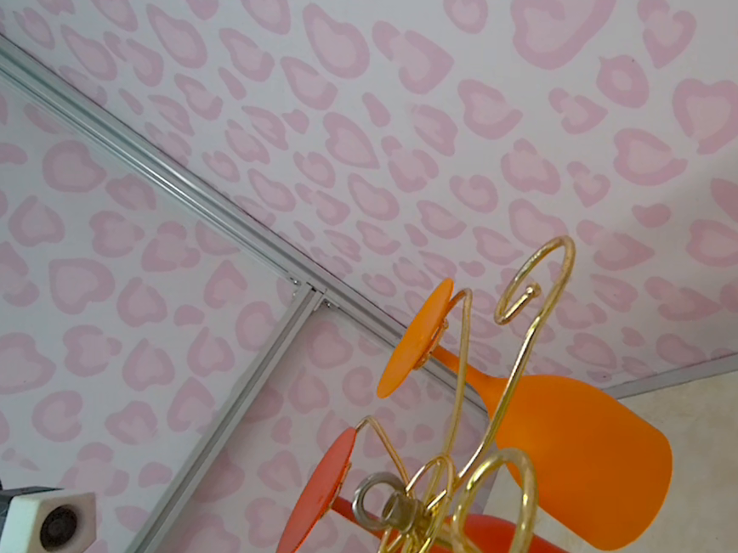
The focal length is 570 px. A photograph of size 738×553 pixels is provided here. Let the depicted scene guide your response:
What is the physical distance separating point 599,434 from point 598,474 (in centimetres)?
2.1

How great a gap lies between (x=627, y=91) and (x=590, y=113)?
0.039 m

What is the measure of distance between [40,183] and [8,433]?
12.08 inches

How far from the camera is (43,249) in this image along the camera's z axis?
0.873 m

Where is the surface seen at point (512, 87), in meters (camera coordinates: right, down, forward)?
(0.131, -0.157, 0.498)

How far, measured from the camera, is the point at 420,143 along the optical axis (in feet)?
2.029

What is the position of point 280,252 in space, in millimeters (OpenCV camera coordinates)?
(-121, -31, 936)

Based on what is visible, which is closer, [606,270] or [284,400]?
[606,270]

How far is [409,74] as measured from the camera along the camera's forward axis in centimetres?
55.9

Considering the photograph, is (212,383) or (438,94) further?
(212,383)

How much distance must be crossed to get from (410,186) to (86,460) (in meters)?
0.521

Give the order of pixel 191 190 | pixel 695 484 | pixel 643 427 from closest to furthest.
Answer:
pixel 643 427 < pixel 695 484 < pixel 191 190

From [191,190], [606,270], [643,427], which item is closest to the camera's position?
[643,427]

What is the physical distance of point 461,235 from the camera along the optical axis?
0.696 m

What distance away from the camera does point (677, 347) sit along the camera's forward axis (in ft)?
2.022

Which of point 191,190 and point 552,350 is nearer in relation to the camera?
point 552,350

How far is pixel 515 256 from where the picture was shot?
2.169 feet

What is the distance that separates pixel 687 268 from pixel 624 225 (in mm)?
77

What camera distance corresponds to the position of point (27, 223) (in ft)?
2.875

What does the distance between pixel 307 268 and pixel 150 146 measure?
266mm

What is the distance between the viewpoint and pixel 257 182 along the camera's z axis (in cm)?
85.9

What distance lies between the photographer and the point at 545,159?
20.95 inches

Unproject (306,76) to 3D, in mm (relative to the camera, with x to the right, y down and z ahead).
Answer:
(-56, -196, 646)
